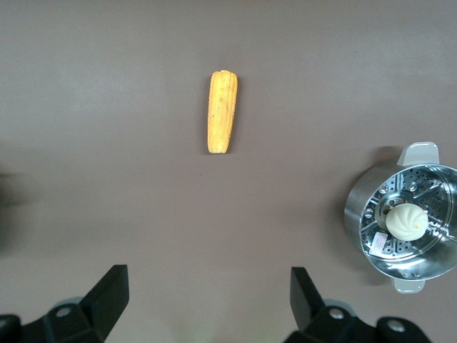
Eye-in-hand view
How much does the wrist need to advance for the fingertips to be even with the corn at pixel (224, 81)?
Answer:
14.3 in from the fingertips.
